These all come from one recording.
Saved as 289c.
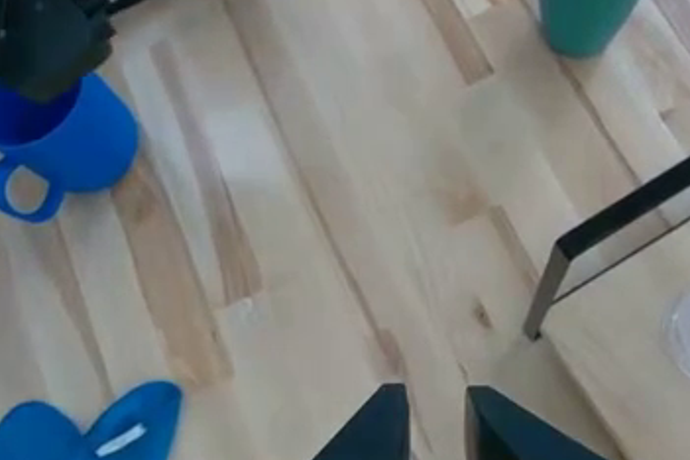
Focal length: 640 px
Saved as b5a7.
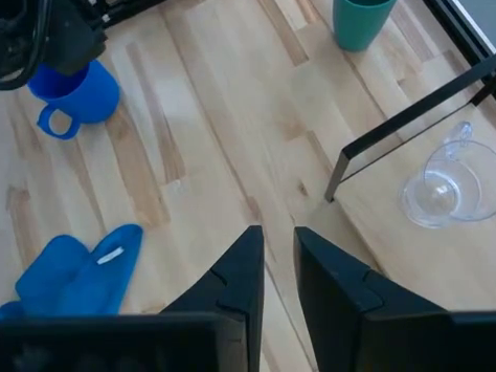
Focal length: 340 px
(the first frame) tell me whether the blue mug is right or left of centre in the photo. Left
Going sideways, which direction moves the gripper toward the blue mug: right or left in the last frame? Left
